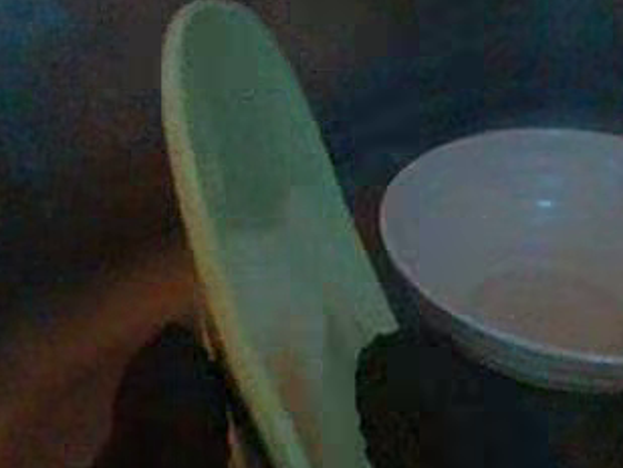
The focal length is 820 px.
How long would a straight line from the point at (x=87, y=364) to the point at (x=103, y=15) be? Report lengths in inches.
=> Approximately 5.9 inches.
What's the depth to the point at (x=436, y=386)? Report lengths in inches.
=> Estimated at 3.3 inches.
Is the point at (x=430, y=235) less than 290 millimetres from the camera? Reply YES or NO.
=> NO
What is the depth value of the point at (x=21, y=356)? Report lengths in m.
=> That's 0.347 metres.
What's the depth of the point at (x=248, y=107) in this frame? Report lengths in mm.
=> About 171 millimetres.
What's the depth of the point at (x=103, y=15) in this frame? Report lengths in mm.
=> It's about 336 millimetres away.
